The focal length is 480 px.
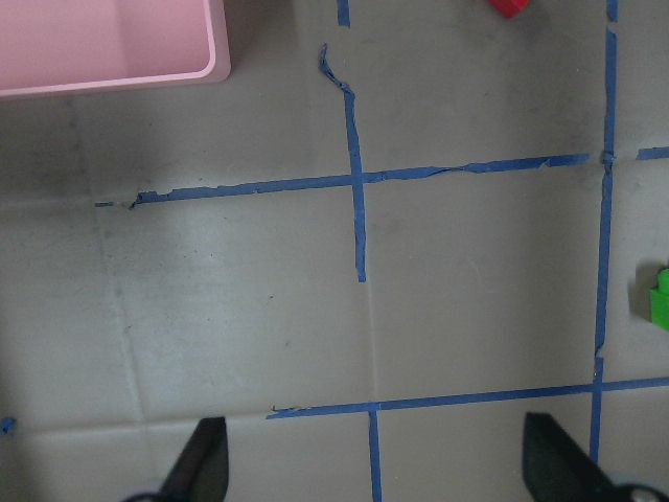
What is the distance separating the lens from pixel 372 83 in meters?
0.439

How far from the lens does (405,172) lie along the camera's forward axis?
0.458m

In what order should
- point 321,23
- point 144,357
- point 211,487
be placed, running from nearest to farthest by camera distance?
point 211,487, point 321,23, point 144,357

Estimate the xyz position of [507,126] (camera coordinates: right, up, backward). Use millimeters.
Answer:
(155, 113, -450)

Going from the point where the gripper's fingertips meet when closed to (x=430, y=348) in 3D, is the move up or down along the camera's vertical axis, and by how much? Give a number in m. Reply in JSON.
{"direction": "down", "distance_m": 0.044}

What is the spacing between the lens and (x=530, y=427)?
140mm

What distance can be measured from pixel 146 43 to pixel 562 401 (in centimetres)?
54.1

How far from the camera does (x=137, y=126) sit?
0.444 meters

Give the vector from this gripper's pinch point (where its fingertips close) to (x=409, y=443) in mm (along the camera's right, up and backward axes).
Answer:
(63, -152, -363)

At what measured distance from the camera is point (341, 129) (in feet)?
1.469

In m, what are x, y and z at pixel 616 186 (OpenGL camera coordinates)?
(0.265, 0.059, -0.464)

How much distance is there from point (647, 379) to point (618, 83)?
0.307 metres

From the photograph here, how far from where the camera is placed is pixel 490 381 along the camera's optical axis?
50.8cm

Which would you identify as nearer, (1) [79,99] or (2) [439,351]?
(1) [79,99]

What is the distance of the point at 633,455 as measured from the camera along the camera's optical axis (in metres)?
0.531

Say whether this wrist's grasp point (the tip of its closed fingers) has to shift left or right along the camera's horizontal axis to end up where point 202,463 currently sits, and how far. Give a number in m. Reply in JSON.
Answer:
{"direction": "left", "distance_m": 0.045}

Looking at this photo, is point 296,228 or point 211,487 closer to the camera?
point 211,487

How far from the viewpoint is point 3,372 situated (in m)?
0.496

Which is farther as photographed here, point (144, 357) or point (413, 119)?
point (144, 357)

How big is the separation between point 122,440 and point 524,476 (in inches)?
19.28

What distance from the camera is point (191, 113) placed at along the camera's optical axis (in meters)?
0.442

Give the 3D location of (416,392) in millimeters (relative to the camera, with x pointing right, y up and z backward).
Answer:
(80, -153, -509)

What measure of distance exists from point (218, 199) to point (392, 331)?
0.216 m

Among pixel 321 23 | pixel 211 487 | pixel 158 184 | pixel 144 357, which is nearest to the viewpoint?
pixel 211 487

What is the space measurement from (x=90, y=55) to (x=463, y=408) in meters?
0.499

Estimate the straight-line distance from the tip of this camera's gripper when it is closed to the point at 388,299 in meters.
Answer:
0.328

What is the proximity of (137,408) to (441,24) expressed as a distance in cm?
48.3
